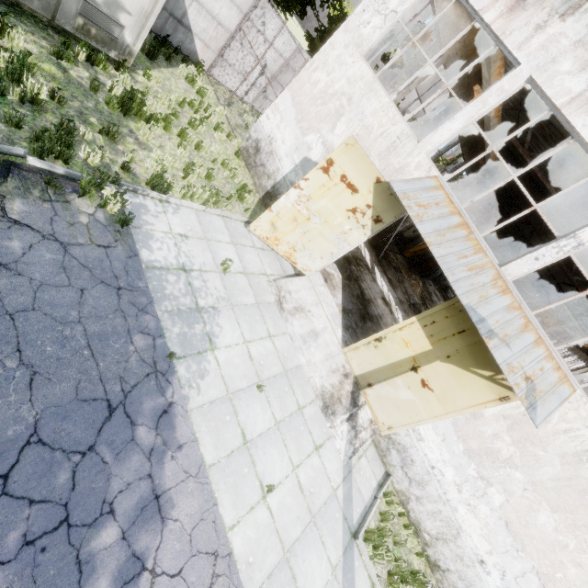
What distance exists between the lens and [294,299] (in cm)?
949

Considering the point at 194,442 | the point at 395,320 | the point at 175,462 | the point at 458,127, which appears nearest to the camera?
the point at 175,462

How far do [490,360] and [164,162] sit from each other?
10.1 meters

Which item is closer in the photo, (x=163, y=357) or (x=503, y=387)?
(x=163, y=357)

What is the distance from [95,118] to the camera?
6.96 meters

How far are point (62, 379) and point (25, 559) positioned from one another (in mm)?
1943

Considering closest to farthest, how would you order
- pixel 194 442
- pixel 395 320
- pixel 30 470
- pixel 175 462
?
1. pixel 30 470
2. pixel 175 462
3. pixel 194 442
4. pixel 395 320

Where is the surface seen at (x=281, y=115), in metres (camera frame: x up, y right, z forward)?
(6.66, -0.46, 10.95)

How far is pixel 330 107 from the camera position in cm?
984

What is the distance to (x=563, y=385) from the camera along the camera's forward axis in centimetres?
646

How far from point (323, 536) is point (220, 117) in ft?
47.6

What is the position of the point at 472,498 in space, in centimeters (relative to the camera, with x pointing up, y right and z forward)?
(-541, 473, 778)

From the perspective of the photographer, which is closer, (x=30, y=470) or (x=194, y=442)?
(x=30, y=470)

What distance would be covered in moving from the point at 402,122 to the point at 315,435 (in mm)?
9038

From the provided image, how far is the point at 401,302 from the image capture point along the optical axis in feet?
61.6

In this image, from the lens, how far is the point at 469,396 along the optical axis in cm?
777

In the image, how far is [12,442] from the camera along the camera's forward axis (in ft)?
11.4

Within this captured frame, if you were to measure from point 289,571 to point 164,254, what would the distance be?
6646 mm

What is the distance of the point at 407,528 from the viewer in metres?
8.29

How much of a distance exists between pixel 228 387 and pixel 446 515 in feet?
23.8

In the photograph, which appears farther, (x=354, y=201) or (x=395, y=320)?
(x=395, y=320)

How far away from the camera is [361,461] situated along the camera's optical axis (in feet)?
27.5

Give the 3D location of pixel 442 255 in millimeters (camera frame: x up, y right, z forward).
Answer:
(880, 3424, 6785)
